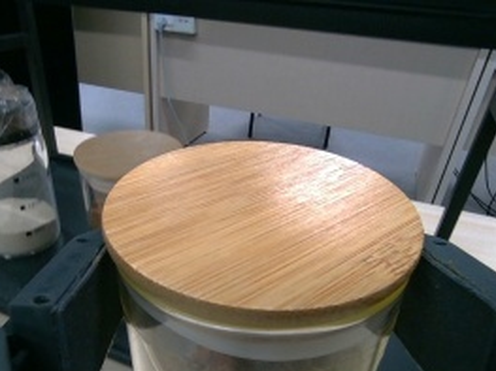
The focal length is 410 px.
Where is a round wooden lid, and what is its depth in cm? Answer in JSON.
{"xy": [263, 232], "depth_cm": 6.9}
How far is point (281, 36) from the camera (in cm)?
147.5
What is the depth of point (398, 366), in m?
0.234
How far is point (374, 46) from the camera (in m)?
1.384
